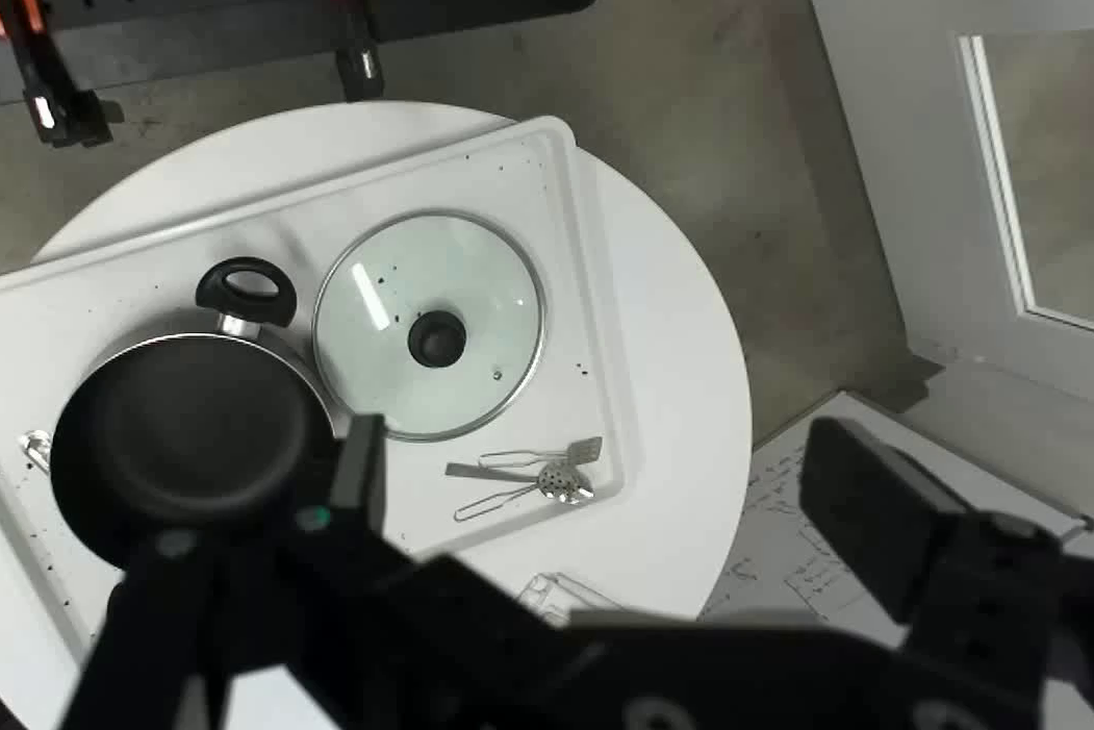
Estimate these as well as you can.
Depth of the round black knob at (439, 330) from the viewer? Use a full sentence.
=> From the viewpoint of this photo, the round black knob at (439, 330) is 75.9 centimetres away.
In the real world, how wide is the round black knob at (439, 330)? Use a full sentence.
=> The real width of the round black knob at (439, 330) is roughly 5.9 centimetres.
